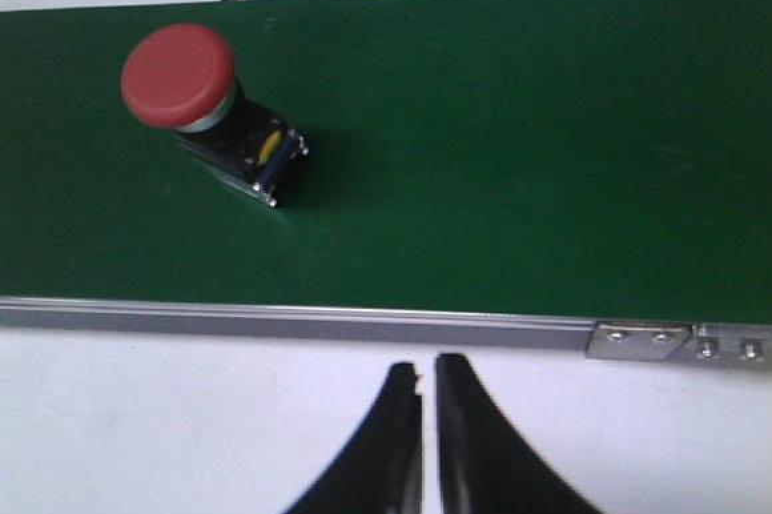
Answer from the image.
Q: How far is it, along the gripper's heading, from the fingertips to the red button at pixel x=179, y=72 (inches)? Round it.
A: 4 inches.
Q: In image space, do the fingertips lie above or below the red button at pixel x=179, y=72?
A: Below.
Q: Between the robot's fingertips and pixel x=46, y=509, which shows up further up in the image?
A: The robot's fingertips.
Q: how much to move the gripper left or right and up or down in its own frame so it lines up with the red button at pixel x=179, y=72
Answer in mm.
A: Left 79 millimeters, up 45 millimeters.
